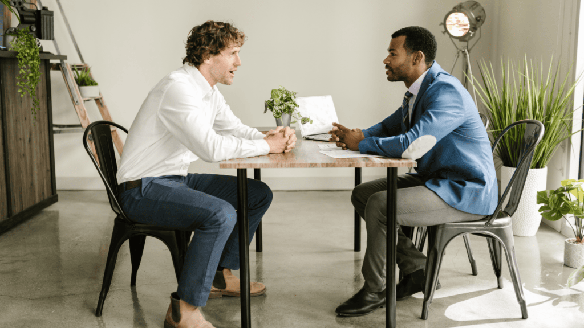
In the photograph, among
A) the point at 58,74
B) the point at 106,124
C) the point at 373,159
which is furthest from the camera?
the point at 58,74

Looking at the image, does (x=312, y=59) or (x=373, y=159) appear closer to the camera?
(x=373, y=159)

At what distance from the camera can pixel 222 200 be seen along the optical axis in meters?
2.04

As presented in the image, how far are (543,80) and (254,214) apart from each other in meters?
2.48

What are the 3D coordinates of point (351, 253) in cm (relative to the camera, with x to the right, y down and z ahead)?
(37, 55, 306)

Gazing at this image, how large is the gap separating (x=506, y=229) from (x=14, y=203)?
3228 millimetres

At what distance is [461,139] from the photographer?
2.15 metres

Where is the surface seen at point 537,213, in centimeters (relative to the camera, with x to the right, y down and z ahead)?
(160, 33, 326)

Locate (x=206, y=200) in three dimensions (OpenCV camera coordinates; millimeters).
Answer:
(-347, 146, 2018)

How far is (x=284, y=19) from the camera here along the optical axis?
4.67 meters

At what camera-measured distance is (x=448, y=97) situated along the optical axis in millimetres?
2104

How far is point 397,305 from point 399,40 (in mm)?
1227

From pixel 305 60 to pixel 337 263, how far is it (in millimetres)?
2409

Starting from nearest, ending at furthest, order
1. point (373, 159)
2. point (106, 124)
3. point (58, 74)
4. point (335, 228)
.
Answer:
point (373, 159)
point (106, 124)
point (335, 228)
point (58, 74)

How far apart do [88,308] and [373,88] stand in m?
3.31

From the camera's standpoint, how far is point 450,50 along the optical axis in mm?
4715

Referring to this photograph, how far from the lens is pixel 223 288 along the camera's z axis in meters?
2.43

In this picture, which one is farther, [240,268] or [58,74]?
[58,74]

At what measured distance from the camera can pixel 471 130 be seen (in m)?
2.15

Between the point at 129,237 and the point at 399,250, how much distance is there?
1237mm

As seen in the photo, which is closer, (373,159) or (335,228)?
(373,159)

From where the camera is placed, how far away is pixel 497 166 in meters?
4.52

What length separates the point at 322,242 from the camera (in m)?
3.27
